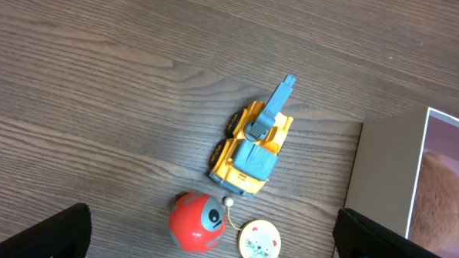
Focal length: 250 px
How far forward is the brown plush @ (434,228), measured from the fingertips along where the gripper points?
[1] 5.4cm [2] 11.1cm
[2]
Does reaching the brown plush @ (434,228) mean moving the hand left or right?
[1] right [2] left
[1]
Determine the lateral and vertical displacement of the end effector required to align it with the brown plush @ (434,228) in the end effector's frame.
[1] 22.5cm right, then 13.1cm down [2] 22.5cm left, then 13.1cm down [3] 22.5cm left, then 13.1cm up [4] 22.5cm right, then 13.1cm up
[1]
